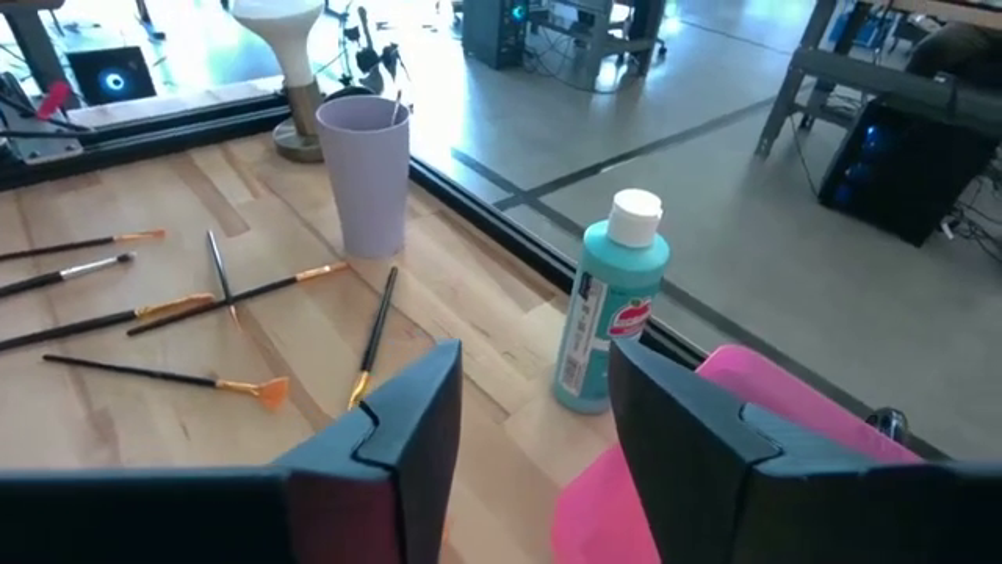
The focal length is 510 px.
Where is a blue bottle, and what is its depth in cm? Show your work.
Position in the image: (623, 256)
Opposite edges: (573, 293), (651, 310)
Size in pixels = √((651 - 573)² + (310 - 293)²) = 80 px
Physical size ≈ 4.7 cm
Depth = focal length × physical size / size in pixels = 510 × 4.7 / 80 = 30.0 cm
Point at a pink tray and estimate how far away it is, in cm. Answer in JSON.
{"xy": [600, 535], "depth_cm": 29.9}
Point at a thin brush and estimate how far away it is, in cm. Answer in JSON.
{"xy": [270, 392], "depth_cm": 35.4}
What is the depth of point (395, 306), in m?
0.433
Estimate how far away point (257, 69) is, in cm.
296.6
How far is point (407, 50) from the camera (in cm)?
365.0
